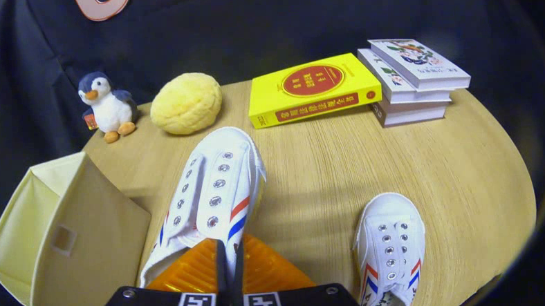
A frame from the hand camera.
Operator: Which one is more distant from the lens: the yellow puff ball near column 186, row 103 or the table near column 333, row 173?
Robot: yellow puff ball
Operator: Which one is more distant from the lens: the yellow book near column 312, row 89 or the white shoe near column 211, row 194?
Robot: yellow book
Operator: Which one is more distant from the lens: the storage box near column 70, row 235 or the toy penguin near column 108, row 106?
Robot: toy penguin
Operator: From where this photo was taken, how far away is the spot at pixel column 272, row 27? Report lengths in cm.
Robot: 56.4
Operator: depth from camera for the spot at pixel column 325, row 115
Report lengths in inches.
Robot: 17.5
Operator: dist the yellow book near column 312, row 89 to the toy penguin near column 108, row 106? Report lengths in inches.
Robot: 20.5
